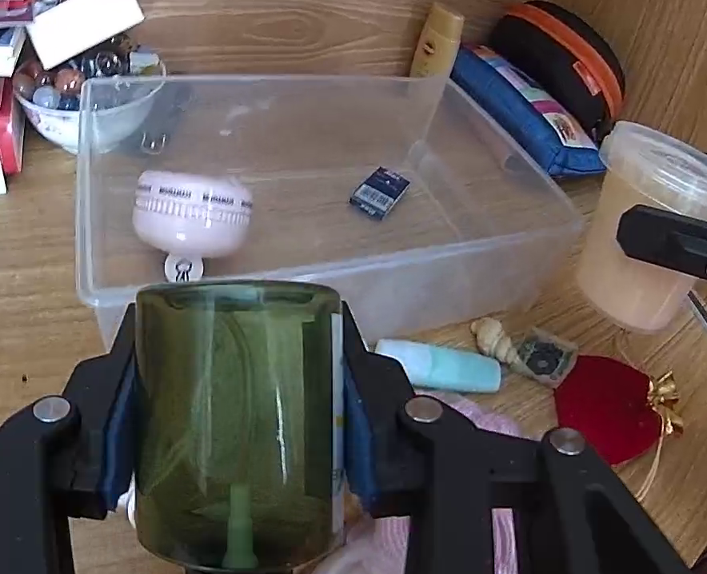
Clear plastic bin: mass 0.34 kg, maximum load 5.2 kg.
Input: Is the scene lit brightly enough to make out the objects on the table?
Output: Yes, the scene is lit well enough for the objects to be seen clearly, though the image is slightly soft.
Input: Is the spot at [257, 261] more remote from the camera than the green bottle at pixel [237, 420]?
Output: yes
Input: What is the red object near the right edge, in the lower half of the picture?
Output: It is a small red drawstring pouch with gold trim.
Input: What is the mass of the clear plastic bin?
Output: 0.34 kg
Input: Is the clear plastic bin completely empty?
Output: No, it has items inside.
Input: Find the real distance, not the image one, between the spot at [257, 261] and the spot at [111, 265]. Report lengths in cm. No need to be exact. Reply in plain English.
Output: About 8 centimeters.
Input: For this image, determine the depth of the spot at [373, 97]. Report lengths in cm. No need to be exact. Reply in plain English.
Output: That's 33 centimeters.
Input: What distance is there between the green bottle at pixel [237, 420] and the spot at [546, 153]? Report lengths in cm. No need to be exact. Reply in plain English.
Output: It's about 37 centimeters.
